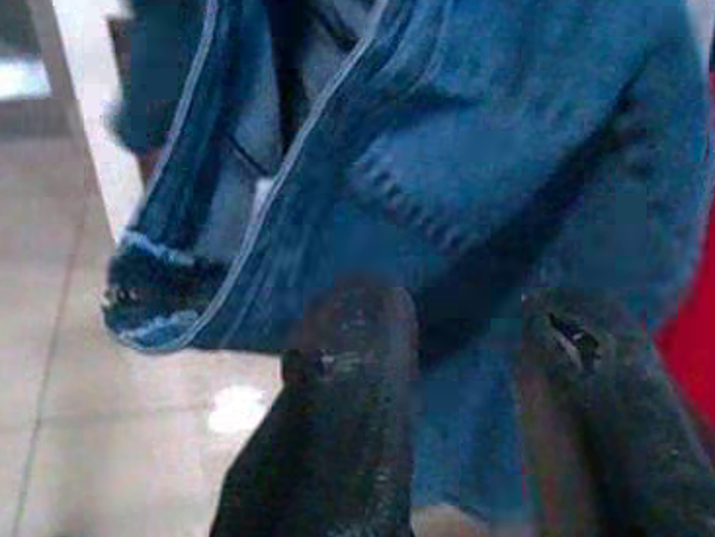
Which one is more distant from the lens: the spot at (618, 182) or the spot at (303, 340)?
The spot at (618, 182)
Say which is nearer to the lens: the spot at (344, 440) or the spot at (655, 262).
The spot at (344, 440)
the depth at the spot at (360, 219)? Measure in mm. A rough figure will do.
Roughly 295mm
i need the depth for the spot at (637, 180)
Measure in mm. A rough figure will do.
Roughly 295mm
